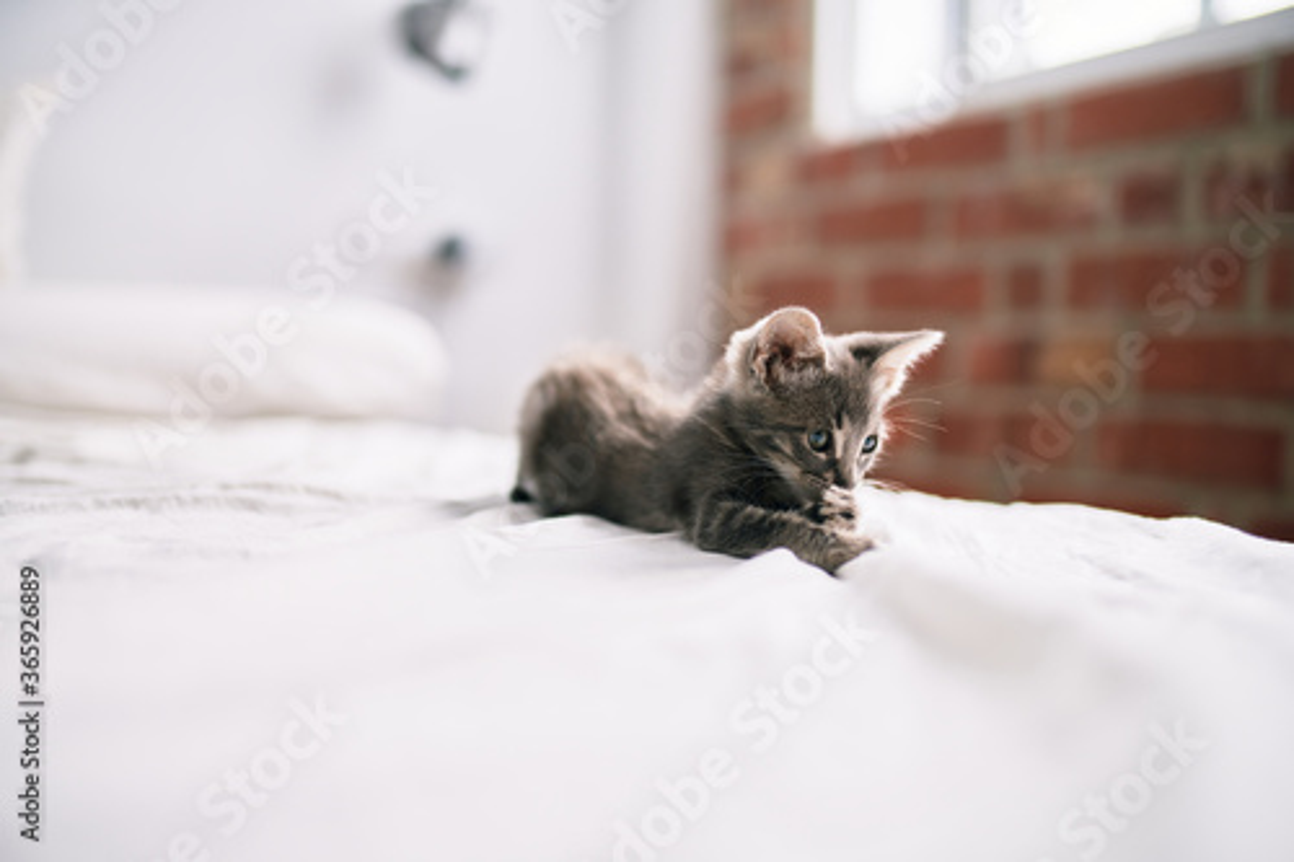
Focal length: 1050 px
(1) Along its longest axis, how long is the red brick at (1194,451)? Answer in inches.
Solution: 7.3 inches.
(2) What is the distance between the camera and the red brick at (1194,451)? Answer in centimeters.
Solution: 106.3 centimeters.
